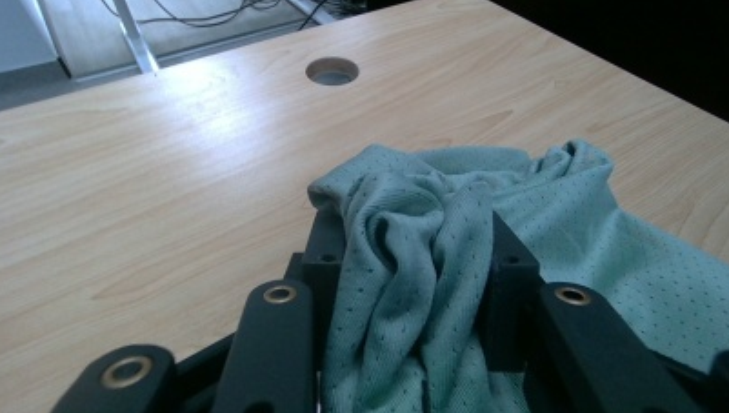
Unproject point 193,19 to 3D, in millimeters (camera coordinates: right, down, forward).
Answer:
(-770, -845, 1781)

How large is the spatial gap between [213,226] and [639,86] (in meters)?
0.397

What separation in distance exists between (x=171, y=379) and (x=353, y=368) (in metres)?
0.032

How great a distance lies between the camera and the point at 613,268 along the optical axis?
0.097 metres

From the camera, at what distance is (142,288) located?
21.9 cm

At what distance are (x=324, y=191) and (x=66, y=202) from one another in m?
0.242

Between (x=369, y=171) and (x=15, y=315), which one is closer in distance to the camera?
(x=369, y=171)

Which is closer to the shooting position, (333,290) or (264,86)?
(333,290)

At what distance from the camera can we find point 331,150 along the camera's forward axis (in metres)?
0.298

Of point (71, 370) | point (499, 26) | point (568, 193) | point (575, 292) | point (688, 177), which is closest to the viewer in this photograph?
point (575, 292)

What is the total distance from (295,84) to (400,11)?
0.185 metres

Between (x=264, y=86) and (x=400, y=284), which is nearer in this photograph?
(x=400, y=284)

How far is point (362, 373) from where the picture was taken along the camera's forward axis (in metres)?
0.074

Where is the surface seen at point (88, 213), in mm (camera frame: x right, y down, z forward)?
(-176, 5, 252)

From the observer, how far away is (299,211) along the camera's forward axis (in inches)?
10.18

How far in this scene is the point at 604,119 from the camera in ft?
1.097

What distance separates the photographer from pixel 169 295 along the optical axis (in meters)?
0.217

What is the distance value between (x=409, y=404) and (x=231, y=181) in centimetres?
23.2

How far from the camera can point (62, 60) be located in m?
1.427

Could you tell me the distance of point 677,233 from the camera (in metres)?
0.255

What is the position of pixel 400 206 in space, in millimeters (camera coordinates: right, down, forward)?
(8, 0, 86)

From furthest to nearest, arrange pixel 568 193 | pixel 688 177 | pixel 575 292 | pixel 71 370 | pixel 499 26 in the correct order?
pixel 499 26 → pixel 688 177 → pixel 71 370 → pixel 568 193 → pixel 575 292

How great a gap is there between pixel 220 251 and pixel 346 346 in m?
0.181
